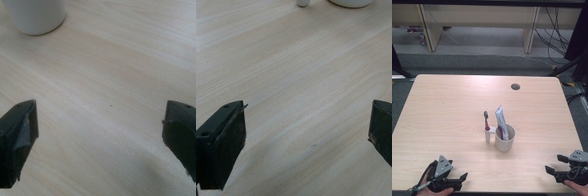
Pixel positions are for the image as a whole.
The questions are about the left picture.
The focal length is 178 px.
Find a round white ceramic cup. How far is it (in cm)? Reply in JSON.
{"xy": [34, 13], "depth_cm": 20.7}
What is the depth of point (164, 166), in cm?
12.5
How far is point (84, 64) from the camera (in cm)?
19.1
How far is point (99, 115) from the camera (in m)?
0.154
